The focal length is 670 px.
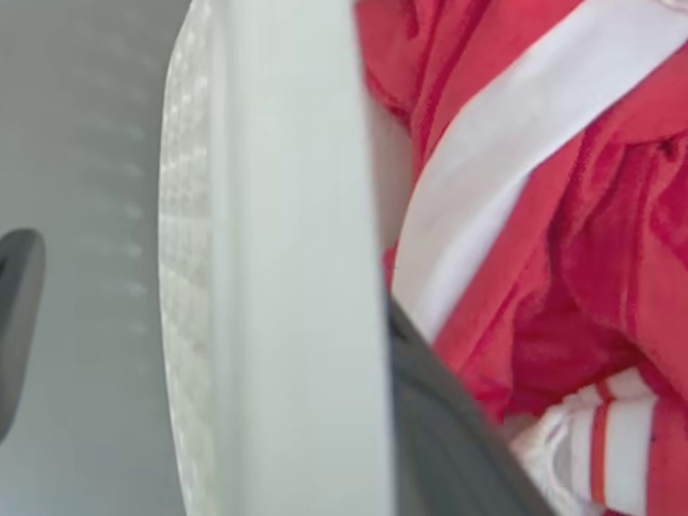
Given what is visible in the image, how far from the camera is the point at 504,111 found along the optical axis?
6.68 inches

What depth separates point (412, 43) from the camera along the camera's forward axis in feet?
0.613

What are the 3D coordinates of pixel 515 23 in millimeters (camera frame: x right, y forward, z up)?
(40, 174, 56)

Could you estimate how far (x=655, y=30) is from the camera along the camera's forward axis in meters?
0.178

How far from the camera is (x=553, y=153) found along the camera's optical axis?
171mm

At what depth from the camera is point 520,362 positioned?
0.198 metres

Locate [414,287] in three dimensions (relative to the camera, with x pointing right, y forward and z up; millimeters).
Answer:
(16, 173, -7)

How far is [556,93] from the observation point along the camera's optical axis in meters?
0.170

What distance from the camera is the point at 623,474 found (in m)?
0.179

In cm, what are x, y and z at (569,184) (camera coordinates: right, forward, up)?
(5.2, 17.8, 1.8)

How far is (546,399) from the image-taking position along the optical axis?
200 millimetres

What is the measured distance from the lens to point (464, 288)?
0.172m
